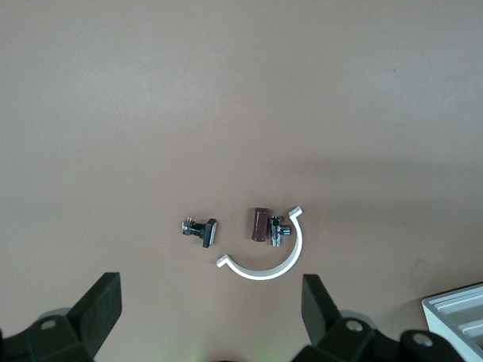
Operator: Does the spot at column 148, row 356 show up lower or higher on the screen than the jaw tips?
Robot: In the image, the spot at column 148, row 356 appears lower than the jaw tips.
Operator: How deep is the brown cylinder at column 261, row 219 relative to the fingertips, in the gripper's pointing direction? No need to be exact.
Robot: Around 42cm to go.
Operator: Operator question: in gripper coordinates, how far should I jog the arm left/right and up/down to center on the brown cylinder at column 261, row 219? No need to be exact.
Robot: Move 7cm to the right and 6cm down.
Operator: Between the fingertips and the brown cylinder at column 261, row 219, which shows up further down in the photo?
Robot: The fingertips are further down in the photo.
